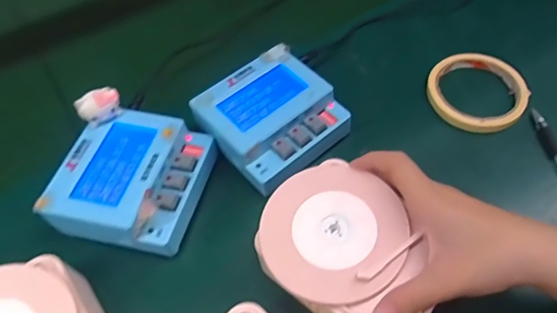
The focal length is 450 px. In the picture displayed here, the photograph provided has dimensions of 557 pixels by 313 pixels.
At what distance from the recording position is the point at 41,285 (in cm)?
30.9

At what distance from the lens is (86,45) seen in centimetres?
64.9

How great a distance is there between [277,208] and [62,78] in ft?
1.57

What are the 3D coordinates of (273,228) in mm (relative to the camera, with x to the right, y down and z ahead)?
(-3, 50, 314)

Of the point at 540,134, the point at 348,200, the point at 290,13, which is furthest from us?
the point at 290,13

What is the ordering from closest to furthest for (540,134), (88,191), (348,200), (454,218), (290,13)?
(454,218) < (348,200) < (88,191) < (540,134) < (290,13)

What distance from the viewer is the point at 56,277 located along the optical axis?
313 mm

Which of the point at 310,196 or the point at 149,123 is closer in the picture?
the point at 310,196

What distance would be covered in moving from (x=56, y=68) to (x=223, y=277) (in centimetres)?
45.8

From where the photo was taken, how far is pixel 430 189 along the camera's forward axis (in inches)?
11.41

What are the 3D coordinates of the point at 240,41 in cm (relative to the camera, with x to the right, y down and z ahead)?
(-4.9, -15.2, 59.8)

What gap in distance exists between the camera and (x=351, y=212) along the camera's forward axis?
1.037ft

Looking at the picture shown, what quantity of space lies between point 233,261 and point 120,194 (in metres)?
0.10

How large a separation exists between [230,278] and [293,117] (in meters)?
0.14

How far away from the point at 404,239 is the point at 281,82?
178 mm

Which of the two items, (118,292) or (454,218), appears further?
(118,292)

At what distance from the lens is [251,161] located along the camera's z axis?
36.9cm

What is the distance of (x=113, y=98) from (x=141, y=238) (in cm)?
11.6

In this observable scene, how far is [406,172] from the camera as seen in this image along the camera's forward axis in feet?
0.99

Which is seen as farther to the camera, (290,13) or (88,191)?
(290,13)

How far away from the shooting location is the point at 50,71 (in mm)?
662

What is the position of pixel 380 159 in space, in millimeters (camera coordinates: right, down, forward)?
(73, 2, 317)

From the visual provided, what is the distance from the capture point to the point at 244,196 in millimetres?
387
